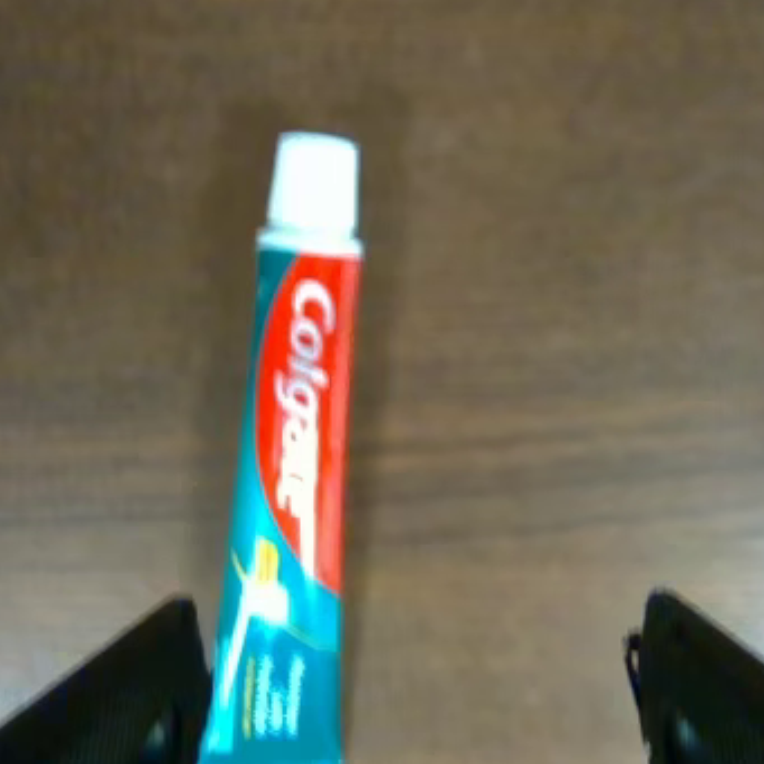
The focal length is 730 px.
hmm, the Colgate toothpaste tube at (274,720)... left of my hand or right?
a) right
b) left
b
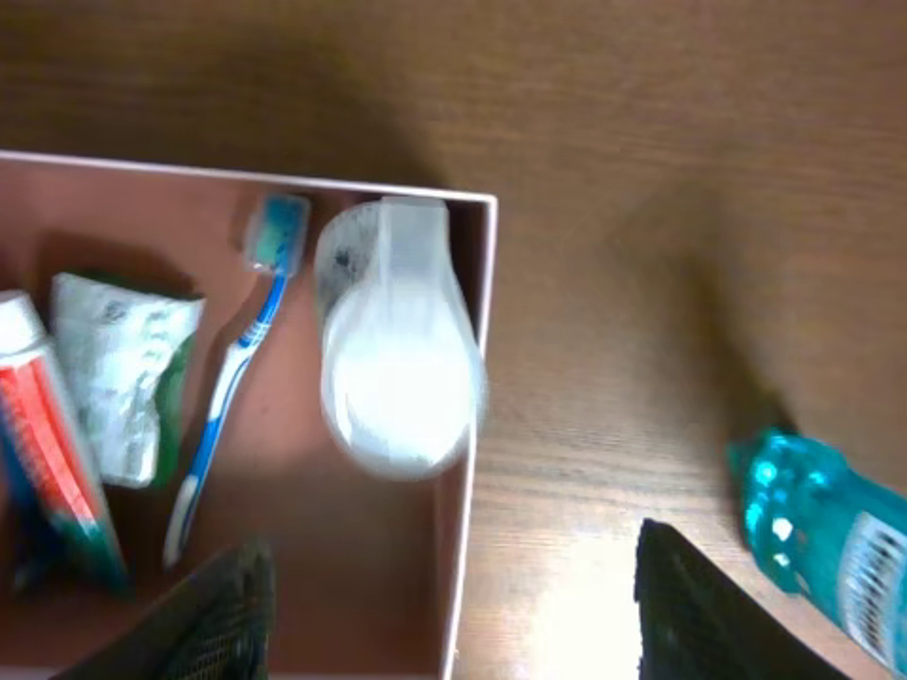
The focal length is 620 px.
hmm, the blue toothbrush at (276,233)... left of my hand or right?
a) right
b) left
b
